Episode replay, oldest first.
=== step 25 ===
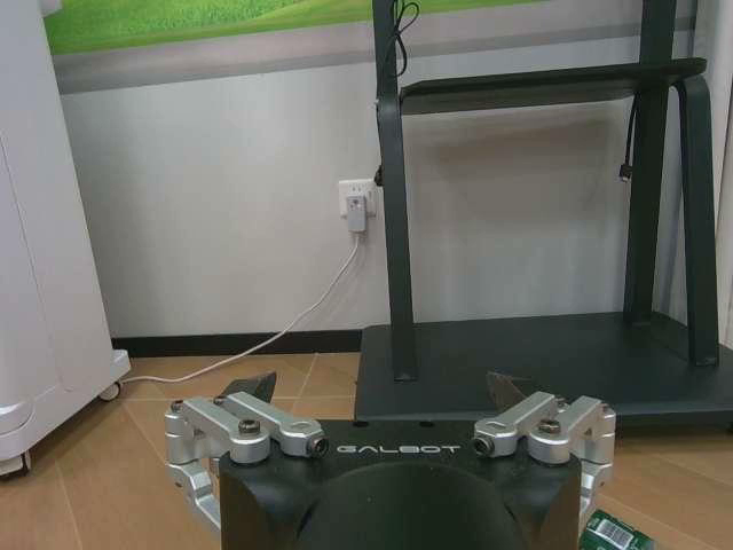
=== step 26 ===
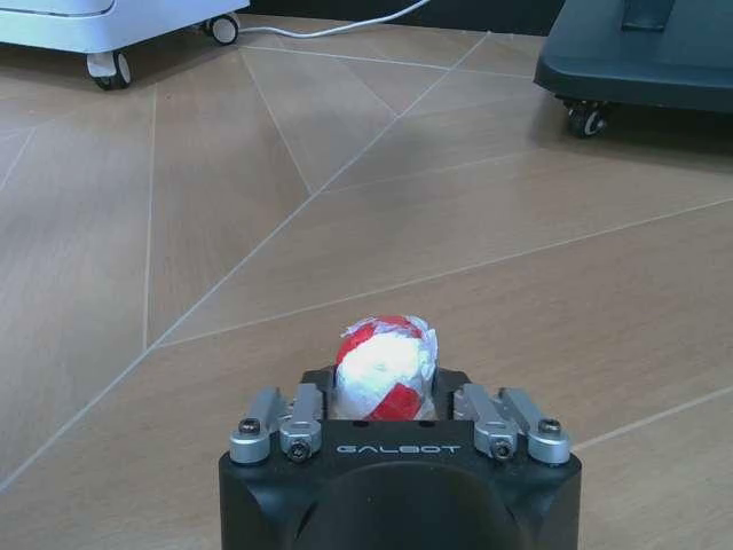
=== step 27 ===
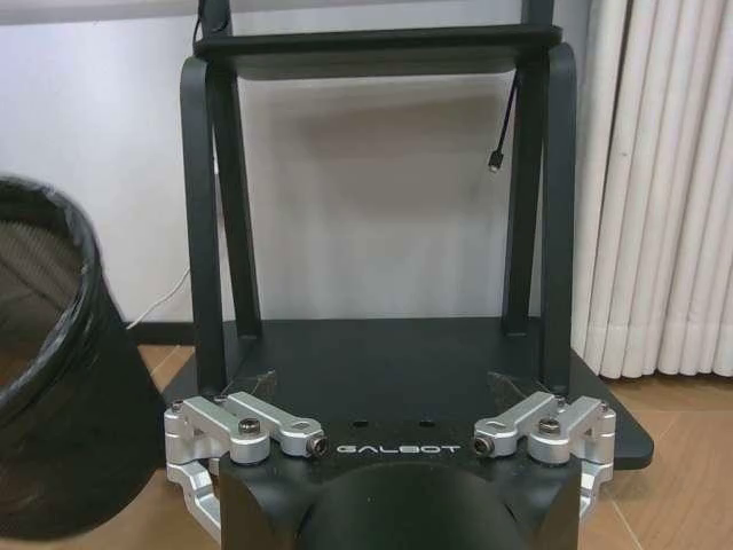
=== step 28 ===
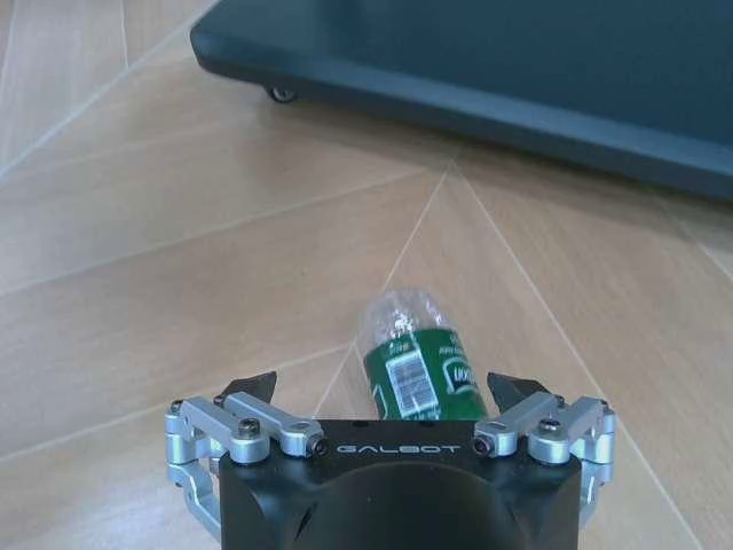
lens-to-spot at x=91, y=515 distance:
27.1 centimeters
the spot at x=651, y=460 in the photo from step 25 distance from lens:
67.8 centimeters
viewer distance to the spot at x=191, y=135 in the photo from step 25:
107.5 centimeters
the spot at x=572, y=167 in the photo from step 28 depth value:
39.8 centimeters
